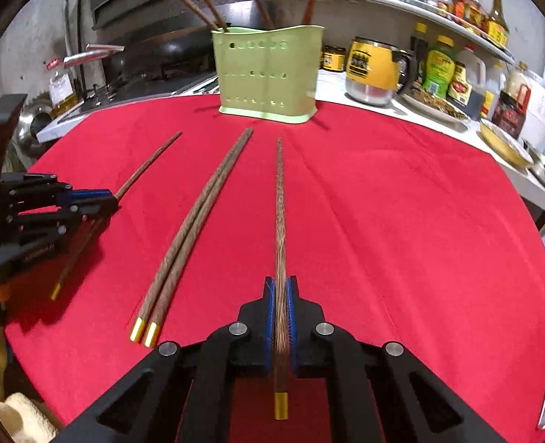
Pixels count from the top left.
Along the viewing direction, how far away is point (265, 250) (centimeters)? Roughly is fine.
15 cm

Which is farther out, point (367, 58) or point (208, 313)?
point (367, 58)

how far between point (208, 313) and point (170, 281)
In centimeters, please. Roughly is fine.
3 cm

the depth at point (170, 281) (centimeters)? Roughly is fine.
13 cm

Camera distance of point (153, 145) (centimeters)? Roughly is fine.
25 cm

